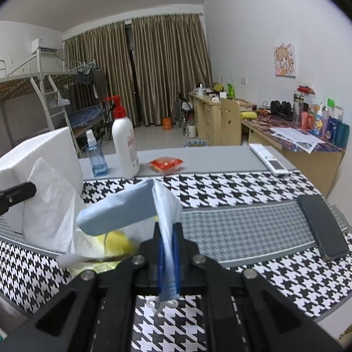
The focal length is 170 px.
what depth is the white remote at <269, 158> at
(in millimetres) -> 422 mm from the camera.
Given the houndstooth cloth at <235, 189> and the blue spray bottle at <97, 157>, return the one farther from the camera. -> The blue spray bottle.
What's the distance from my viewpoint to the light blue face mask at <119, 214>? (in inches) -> Depth: 5 in.
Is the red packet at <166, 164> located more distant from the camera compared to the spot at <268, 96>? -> no
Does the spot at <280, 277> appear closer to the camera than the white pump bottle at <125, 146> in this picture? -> yes
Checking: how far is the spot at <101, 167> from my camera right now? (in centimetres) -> Close to 42 cm.
